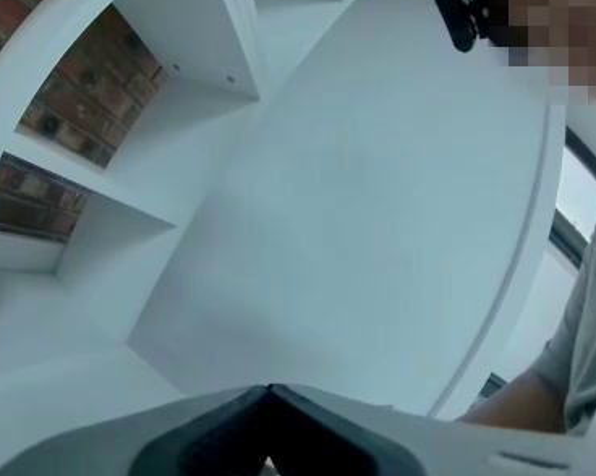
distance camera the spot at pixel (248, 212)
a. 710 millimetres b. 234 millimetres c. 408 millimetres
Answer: a.
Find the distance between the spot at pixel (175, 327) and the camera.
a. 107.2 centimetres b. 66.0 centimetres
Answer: b.
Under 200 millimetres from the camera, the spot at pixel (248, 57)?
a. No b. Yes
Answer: a.
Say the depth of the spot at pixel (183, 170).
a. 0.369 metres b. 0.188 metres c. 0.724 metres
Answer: a.
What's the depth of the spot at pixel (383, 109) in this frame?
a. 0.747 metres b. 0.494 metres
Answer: a.
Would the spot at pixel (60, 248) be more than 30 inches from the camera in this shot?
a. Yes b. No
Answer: b.
